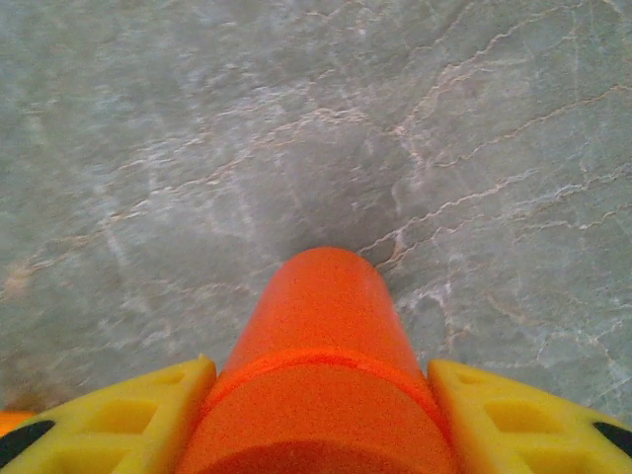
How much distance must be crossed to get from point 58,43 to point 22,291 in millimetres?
125

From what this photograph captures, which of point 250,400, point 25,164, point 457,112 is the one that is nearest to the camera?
point 250,400

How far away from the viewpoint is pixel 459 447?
0.239ft

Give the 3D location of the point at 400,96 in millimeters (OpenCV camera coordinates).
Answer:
(33, -57, 159)

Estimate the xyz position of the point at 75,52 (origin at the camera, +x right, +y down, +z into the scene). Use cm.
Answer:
(-11.0, -8.1, 17.2)

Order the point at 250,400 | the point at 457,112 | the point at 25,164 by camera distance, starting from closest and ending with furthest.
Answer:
the point at 250,400, the point at 457,112, the point at 25,164

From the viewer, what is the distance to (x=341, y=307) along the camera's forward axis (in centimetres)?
9.2

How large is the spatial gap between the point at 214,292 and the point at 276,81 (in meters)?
0.10

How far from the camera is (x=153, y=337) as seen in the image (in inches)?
7.70

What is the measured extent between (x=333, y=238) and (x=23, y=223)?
15.7cm

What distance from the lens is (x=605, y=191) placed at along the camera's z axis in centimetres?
15.6

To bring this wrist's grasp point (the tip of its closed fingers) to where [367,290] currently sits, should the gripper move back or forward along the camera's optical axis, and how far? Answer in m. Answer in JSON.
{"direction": "forward", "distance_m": 0.022}

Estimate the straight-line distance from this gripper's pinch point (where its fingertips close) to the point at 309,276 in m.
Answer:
0.03

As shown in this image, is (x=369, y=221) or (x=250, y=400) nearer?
(x=250, y=400)

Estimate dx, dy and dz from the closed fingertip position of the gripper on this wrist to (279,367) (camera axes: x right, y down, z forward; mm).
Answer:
(-7, -11, -25)

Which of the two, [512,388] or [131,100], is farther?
[131,100]

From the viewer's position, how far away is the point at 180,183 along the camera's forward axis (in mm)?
178

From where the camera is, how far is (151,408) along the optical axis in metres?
0.07

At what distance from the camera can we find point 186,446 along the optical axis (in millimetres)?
72

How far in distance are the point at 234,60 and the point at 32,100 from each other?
100 millimetres

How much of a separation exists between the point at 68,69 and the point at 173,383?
16.5cm

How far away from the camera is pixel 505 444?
0.06 meters

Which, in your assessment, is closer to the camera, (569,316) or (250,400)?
(250,400)

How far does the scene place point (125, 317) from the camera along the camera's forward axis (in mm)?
195

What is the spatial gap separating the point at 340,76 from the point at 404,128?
0.03m

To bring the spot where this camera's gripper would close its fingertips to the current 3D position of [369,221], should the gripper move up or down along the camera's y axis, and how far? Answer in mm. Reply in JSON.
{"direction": "up", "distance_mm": 40}

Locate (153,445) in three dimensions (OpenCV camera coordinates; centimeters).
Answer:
(-2.6, 3.4, 6.1)
